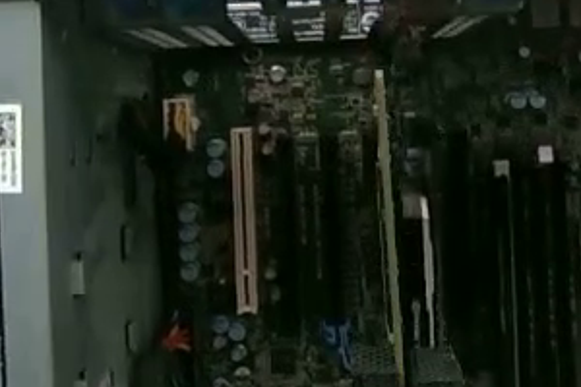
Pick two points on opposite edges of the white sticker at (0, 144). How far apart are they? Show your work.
Actual size ≈ 2.5 cm
Endpoints: (0, 105), (0, 190)
Apparent size = 190 - 105 = 85 px
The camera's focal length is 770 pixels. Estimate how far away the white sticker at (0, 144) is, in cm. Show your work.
Depth = focal length · actual size / apparent size = 770 · 2.5 / 85 = 22.6 cm
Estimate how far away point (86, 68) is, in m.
0.263
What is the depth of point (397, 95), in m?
0.370
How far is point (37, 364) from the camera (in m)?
0.220
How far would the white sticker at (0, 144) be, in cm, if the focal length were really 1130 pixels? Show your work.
Depth = focal length · actual size / apparent size = 1130 · 2.5 / 85 = 33.2 cm
